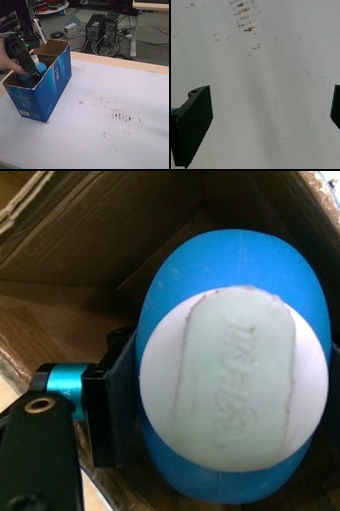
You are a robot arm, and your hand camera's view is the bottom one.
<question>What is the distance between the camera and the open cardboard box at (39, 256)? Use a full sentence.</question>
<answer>From where the picture was taken, the open cardboard box at (39, 256) is about 11.7 cm away.</answer>
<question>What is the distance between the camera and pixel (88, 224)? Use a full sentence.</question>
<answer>From where the picture was taken, pixel (88, 224) is about 12.2 cm away.</answer>
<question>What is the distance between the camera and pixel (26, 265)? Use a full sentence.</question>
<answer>From where the picture was taken, pixel (26, 265) is about 11.6 cm away.</answer>
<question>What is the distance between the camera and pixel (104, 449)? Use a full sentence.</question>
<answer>From where the picture was taken, pixel (104, 449) is about 7.7 cm away.</answer>
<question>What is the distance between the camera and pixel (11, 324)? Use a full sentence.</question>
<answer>From where the picture was taken, pixel (11, 324) is about 10.5 cm away.</answer>
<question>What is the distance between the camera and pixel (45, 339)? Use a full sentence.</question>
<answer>From where the picture was taken, pixel (45, 339) is about 11.8 cm away.</answer>
